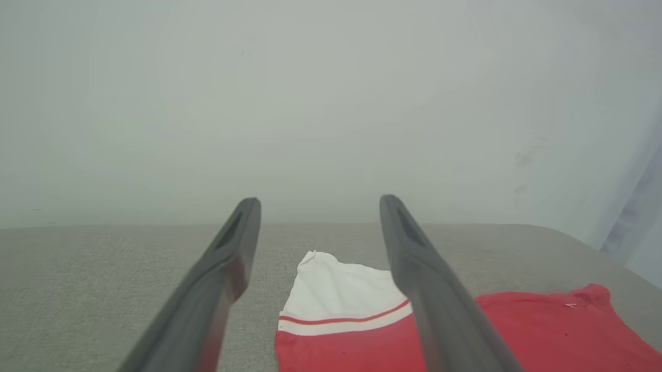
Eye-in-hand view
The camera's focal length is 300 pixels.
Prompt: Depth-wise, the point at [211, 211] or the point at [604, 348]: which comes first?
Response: The point at [604, 348].

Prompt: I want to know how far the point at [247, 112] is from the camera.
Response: About 584 mm.

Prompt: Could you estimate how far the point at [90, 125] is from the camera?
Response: About 534 mm.

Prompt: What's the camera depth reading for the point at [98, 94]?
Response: About 517 mm.

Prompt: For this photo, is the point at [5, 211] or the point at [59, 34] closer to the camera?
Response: The point at [59, 34].

